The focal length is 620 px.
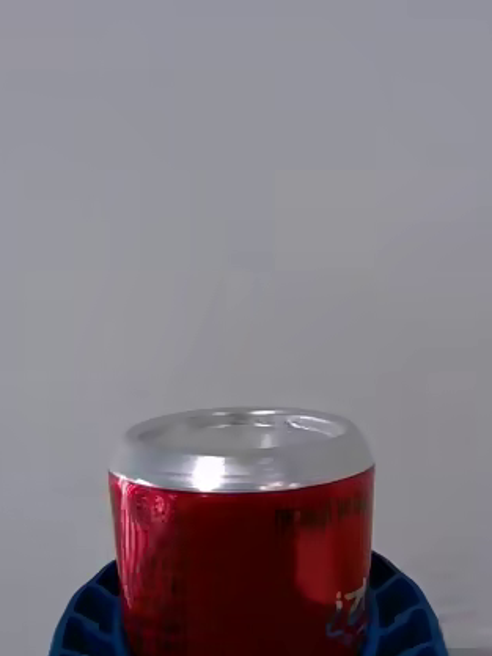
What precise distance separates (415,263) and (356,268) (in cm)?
2.4

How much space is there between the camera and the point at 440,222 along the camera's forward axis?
239 millimetres

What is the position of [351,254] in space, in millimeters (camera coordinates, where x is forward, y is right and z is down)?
(255, 43, -30)

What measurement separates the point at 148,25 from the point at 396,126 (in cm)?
11.4

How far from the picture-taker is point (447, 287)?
243mm

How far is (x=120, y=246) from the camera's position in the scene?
0.29 metres

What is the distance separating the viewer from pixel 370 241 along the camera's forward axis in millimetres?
251

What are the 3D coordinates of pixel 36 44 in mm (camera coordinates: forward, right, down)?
(290, -96, -129)

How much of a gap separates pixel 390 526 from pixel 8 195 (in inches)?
9.54

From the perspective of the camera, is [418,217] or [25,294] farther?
[25,294]

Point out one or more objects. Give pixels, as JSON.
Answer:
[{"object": "can", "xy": [242, 578]}]

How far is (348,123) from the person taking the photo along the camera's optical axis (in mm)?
245

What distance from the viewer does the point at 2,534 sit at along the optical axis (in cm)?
35.8

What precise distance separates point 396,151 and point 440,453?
124mm

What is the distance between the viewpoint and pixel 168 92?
0.887 feet

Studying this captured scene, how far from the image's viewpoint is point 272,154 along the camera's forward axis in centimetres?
25.9

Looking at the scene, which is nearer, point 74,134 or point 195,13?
point 195,13

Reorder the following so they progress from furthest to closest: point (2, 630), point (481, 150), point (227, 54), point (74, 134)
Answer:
point (2, 630), point (74, 134), point (227, 54), point (481, 150)
